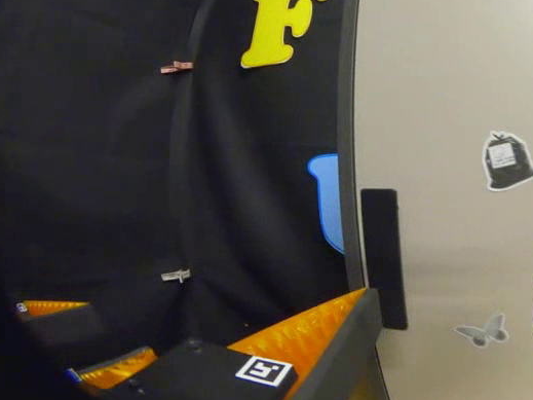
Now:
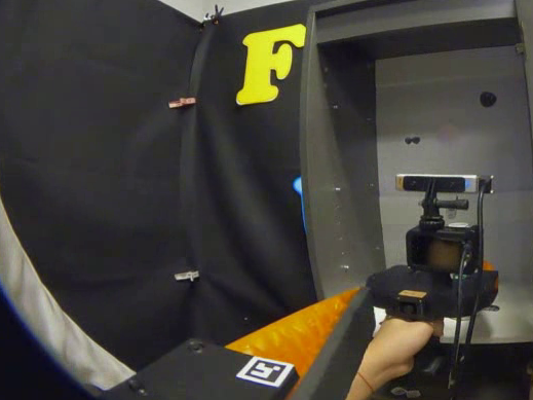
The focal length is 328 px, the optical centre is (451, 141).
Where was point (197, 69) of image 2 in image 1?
[197, 30]
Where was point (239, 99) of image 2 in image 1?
[245, 61]
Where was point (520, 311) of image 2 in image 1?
out of view
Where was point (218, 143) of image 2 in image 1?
[217, 115]
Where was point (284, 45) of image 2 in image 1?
out of view
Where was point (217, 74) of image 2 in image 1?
[220, 35]
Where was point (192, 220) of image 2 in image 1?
[184, 205]
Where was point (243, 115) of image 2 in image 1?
[249, 81]
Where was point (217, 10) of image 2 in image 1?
out of view
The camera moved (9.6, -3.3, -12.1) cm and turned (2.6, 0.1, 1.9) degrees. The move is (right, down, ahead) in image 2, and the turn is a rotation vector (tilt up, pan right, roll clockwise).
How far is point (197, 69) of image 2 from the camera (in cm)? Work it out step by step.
Match in image 1: (197, 30)
Lens distortion: too large to triangulate
Depth ≈ 82.4 cm
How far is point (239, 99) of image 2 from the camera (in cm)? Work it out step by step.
Match in image 1: (245, 61)
Lens distortion: too large to triangulate
Depth ≈ 83.2 cm
